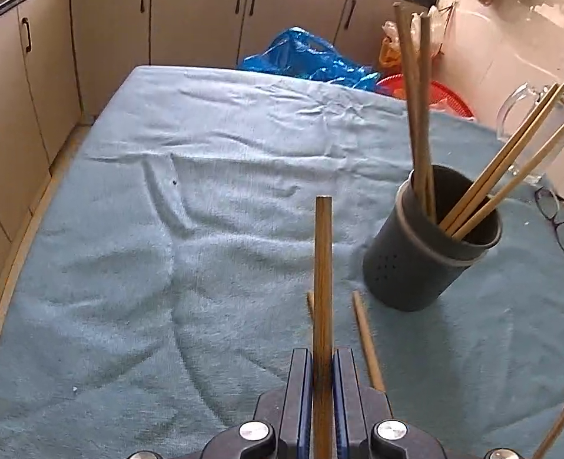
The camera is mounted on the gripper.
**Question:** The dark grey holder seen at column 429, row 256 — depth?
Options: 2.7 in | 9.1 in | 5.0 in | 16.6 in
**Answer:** 9.1 in

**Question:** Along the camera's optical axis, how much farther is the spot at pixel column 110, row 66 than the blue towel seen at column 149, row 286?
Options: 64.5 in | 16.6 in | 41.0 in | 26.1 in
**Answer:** 41.0 in

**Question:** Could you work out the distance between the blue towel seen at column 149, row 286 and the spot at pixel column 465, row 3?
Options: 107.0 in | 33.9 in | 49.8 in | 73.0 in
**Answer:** 49.8 in

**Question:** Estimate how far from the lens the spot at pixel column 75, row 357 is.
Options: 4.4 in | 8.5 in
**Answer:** 8.5 in

